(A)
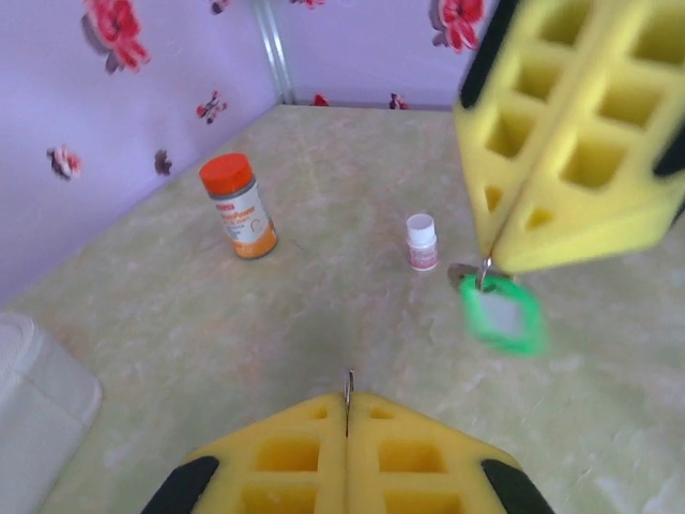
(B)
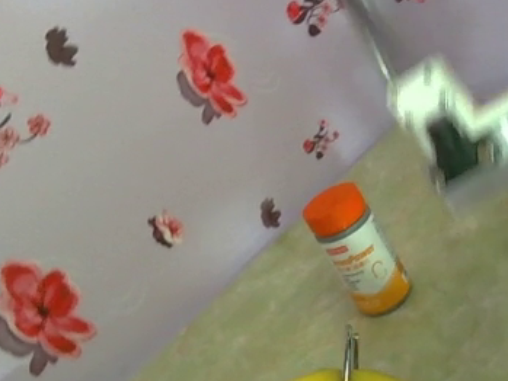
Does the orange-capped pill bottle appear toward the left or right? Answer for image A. Left.
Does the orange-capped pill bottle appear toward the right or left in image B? Right.
